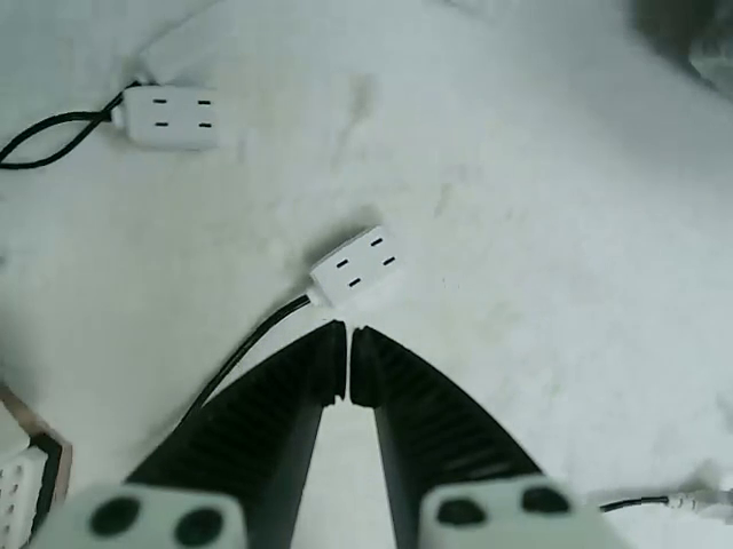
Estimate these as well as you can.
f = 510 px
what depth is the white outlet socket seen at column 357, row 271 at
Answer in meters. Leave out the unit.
0.284
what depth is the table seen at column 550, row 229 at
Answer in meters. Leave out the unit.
0.293
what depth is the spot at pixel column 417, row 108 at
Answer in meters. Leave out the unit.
0.290
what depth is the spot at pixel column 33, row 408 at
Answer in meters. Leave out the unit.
0.280
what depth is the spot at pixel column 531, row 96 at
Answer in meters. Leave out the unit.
0.293
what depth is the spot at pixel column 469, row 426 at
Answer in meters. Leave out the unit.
0.097
